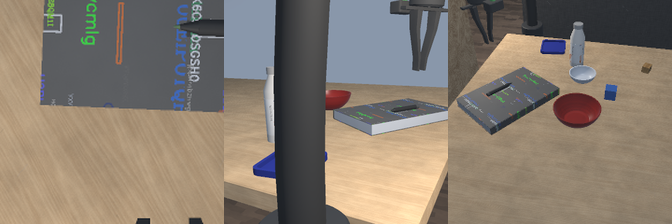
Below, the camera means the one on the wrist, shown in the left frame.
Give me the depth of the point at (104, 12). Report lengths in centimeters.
Close to 21.1 centimeters.

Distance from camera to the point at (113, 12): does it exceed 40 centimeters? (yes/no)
no

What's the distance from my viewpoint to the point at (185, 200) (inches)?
It's roughly 9.2 inches from the lens.

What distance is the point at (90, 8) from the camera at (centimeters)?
That's 21.2 centimeters.

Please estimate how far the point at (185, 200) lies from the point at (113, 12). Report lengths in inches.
5.5 inches or so.

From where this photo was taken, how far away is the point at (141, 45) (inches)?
It's roughly 8.2 inches from the lens.

